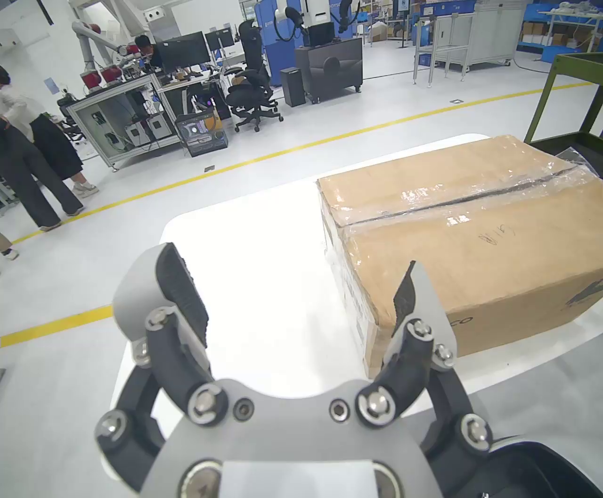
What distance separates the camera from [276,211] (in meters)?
0.586

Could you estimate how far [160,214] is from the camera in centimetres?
193.0

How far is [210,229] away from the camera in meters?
0.589

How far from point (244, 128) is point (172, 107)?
92.0 centimetres

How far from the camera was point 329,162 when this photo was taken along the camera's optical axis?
6.586ft

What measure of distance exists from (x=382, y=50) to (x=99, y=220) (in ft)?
23.180

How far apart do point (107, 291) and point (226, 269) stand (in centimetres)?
141.7

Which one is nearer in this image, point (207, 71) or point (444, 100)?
point (444, 100)

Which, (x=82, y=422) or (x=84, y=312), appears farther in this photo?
(x=84, y=312)

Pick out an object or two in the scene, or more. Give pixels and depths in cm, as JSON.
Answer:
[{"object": "pen scrawl", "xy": [493, 235], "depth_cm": 21.0}]

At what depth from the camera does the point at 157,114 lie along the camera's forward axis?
9.001 feet

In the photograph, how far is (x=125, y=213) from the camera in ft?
6.820

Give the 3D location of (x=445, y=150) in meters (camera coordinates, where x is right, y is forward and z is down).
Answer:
(0.223, 0.321, -0.149)

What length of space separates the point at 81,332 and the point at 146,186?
172.6 cm

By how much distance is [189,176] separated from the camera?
2363mm

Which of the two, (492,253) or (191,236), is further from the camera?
(191,236)

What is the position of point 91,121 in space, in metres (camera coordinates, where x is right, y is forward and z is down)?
(-2.501, 2.593, -1.615)

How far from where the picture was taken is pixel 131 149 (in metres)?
2.913
